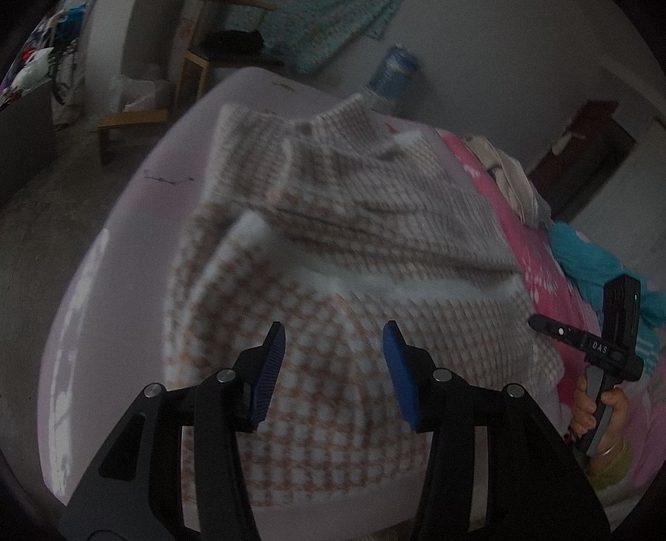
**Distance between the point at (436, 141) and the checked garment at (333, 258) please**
That's roughly 59.6 centimeters.

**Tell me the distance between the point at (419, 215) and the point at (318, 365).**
That's roughly 19.4 centimeters.

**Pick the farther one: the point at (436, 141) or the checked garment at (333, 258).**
The point at (436, 141), by depth.

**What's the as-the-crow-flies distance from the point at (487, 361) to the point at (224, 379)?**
About 23.5 centimeters.

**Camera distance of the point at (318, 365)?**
15.7 centimeters or so.

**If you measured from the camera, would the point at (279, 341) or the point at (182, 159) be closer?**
It looks like the point at (279, 341) is nearer.

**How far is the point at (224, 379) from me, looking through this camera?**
The depth is 7.3 centimeters.

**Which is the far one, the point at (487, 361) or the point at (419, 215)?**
The more distant is the point at (419, 215).

